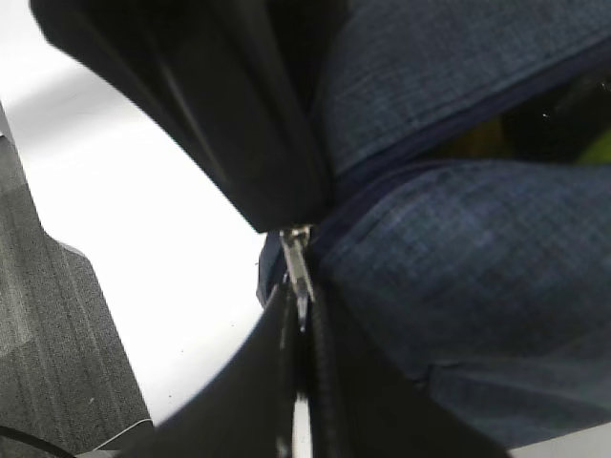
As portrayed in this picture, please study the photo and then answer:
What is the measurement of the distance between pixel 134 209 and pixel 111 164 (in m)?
0.065

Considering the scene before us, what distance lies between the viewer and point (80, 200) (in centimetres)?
42.9

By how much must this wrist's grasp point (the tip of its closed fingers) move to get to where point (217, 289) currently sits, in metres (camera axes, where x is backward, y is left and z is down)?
(-0.235, 0.068, 0.034)

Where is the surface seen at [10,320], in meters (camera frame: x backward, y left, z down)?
(-1.242, 0.780, 0.285)

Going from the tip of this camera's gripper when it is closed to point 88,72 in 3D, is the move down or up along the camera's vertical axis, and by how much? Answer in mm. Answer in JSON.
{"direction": "up", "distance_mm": 182}

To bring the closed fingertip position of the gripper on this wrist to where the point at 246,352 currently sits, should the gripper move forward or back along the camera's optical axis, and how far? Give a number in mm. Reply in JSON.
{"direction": "back", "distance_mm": 37}

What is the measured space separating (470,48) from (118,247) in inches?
14.07

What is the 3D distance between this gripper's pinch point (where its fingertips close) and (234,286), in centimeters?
24.2

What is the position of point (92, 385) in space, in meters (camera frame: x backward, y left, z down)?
(-1.109, 0.506, 0.409)

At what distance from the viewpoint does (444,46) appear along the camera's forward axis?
0.100 m

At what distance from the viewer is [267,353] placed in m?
0.083

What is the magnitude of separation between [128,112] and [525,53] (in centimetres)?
45.6

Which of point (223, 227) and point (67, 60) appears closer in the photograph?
point (223, 227)

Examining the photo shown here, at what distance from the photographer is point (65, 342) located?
3.877ft

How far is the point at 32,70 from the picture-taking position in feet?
1.816

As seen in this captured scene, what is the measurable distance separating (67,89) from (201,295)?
0.319 m

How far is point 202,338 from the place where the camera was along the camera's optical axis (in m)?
0.336

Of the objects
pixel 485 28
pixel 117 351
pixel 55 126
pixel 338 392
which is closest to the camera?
pixel 338 392

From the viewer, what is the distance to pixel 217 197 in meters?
0.406

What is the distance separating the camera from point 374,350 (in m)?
0.084

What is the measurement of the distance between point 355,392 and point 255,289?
0.285 meters

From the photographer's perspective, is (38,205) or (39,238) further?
(39,238)

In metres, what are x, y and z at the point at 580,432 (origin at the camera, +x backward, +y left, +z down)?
(-0.268, -0.155, 0.126)

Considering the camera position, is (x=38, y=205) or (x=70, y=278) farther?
(x=70, y=278)

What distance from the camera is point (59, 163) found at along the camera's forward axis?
0.460m

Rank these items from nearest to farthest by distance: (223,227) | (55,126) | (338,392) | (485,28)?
(338,392) → (485,28) → (223,227) → (55,126)

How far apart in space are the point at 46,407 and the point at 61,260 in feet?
1.311
